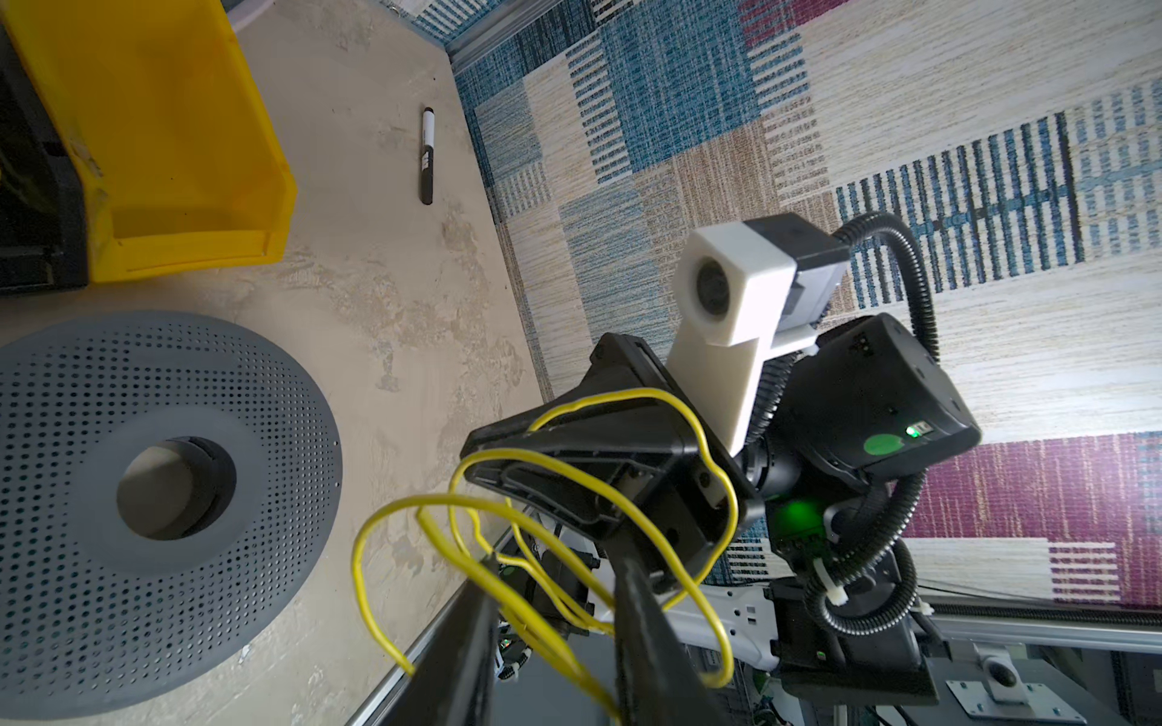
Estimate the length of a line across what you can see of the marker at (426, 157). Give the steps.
Actual size ≈ 14.3 cm
Edges: (426, 204), (428, 108)
Apparent size = √((428 - 426)² + (204 - 108)²) = 96 px
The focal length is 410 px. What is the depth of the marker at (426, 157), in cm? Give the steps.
Distance from the camera = focal length · actual size / apparent size = 410 · 14.3 / 96 = 61.1 cm
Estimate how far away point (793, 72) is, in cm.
54.6
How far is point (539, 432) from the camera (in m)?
0.15
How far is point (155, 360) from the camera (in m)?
0.24
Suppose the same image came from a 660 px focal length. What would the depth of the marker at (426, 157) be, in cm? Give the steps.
Distance from the camera = focal length · actual size / apparent size = 660 · 14.3 / 96 = 98.3 cm
